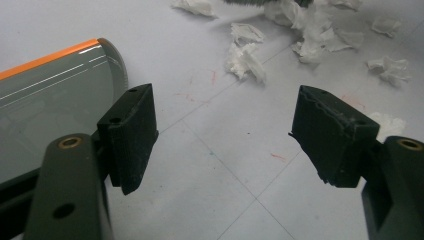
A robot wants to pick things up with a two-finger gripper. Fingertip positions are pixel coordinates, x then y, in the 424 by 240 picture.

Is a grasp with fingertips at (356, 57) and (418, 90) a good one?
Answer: Yes

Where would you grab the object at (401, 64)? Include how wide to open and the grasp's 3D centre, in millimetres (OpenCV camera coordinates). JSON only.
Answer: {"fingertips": [[363, 52], [414, 89]], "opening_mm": 68, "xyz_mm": [204, -58, 250]}

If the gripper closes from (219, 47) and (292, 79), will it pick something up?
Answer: No

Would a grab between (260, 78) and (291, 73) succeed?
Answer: No

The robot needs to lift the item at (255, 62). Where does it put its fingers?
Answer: [[226, 68], [273, 59]]

